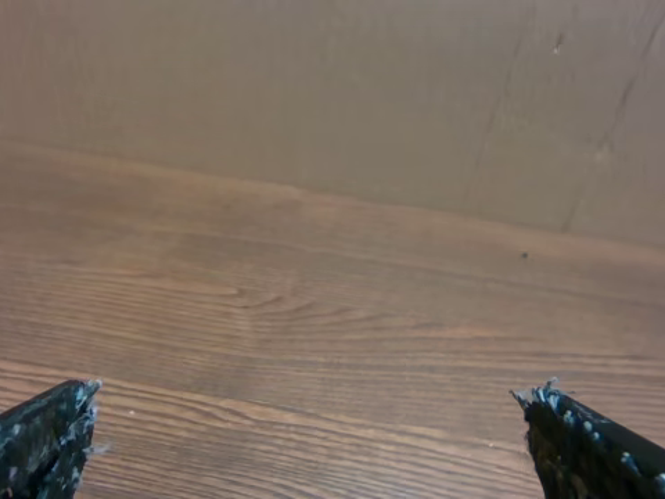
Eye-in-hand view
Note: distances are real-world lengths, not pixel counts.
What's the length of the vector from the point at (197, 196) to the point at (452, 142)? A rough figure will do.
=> Around 13 inches
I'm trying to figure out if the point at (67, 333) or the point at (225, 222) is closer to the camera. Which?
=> The point at (67, 333)
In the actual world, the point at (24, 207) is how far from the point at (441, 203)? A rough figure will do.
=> Around 20 inches
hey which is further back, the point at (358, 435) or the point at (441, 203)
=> The point at (441, 203)
